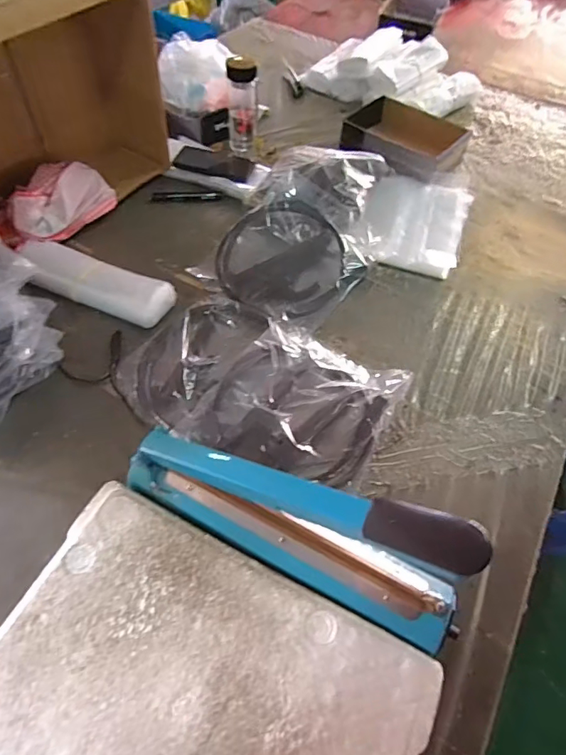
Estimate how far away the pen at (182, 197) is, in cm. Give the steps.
Opposite edges: (150, 196), (223, 196)
Physical span across the line of sight ≈ 14.7 cm
Apparent span = 223 - 150 = 73 px
Focal length ≈ 470 px
Depth = focal length · physical span / apparent span = 470 · 14.7 / 73 = 94.6 cm
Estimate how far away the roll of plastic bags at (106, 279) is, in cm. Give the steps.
Opposite edges: (15, 249), (174, 305)
Physical span across the line of sight ≈ 27.8 cm
Apparent span = √((174 - 15)² + (305 - 249)²) = 169 px
Depth = focal length · physical span / apparent span = 470 · 27.8 / 169 = 77.3 cm
